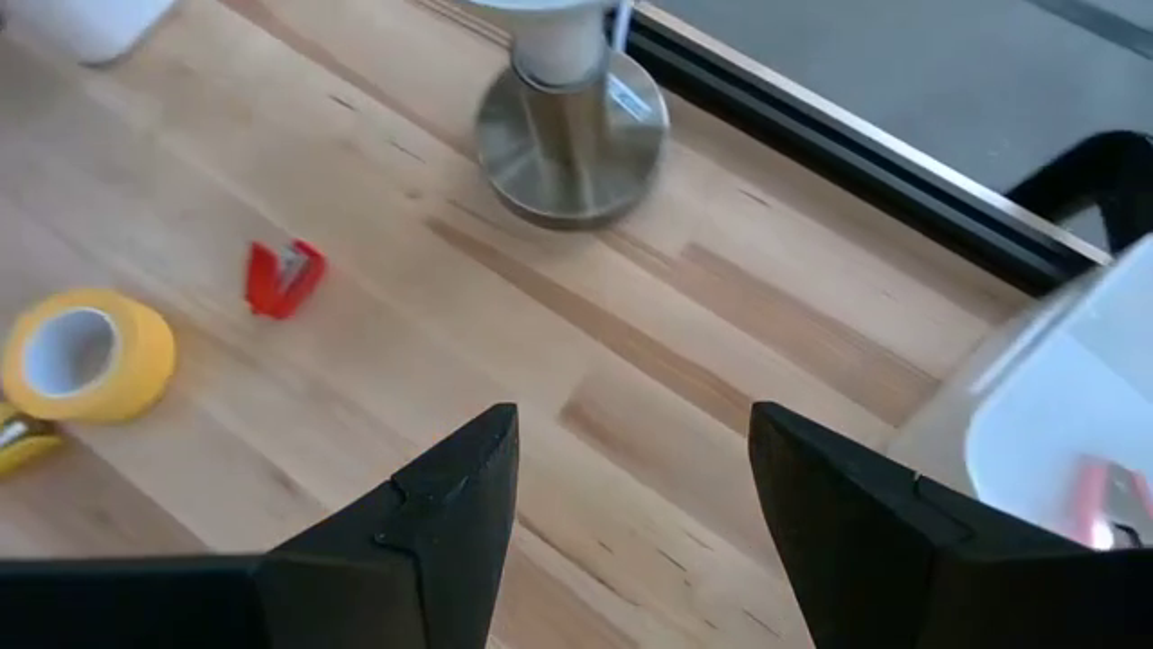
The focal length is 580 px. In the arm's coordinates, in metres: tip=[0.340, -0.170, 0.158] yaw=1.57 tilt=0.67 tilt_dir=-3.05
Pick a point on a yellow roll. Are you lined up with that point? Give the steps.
Yellow roll: at (81, 354)
Spot straight below the gripper: (636, 472)
Gap right in the picture ≈ -0.271 m
Gap up in the picture ≈ 0.055 m
Picture right, in the arm's axes = (cos(yaw), sin(yaw)) = (cos(1.57), sin(1.57)) = (0.001, 1.000)
Picture up, in the arm's axes = (-sin(yaw), cos(yaw)) = (-1.000, 0.001)
Move = gap right × picture right + gap up × picture up = -0.271 × (0.001, 1.000) + 0.055 × (-1.000, 0.001) = (-0.055, -0.271) m
Target = tip + move = (0.340, -0.170) + (-0.055, -0.271) = (0.285, -0.441) m
Distance to move = √((-0.055)² + (-0.271)²) = 0.277 m
Lined up (within 0.02 m)? 0.277 ≥ 0.02, so no
